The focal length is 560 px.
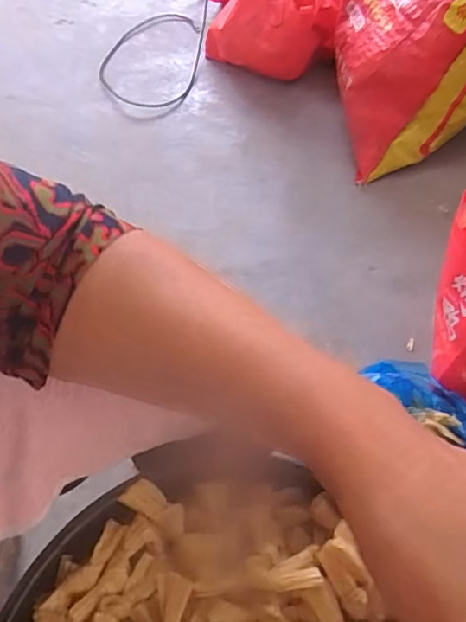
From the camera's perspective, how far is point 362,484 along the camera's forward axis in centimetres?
20.6

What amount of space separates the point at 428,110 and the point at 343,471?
90.8cm

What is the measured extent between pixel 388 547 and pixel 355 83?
3.144ft

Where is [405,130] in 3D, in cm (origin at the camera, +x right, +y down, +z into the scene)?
(31.8, -33.5, 98.9)

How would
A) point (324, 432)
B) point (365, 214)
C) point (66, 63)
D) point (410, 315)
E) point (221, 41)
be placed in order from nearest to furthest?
point (324, 432) → point (410, 315) → point (365, 214) → point (221, 41) → point (66, 63)

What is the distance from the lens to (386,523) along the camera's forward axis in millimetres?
198

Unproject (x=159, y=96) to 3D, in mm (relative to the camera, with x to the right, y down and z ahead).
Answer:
(-160, -473, 1189)

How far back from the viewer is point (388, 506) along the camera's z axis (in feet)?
0.653

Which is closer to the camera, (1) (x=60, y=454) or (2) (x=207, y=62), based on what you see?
(1) (x=60, y=454)

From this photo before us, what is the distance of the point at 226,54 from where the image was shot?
120.7 centimetres

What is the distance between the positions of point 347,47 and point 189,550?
3.166 ft

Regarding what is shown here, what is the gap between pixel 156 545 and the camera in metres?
0.403

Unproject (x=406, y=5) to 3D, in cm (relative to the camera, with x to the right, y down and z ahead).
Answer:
(30.4, -53.5, 91.9)

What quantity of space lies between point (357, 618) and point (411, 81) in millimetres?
854

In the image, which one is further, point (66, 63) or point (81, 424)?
point (66, 63)

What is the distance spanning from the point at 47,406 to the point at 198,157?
2.750 ft

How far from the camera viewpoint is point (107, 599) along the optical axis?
38.0cm

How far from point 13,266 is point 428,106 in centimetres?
89.7

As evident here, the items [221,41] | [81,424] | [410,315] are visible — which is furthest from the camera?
[221,41]

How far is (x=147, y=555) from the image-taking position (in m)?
0.400

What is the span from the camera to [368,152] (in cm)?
102.1

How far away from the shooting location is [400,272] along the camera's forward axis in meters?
0.902
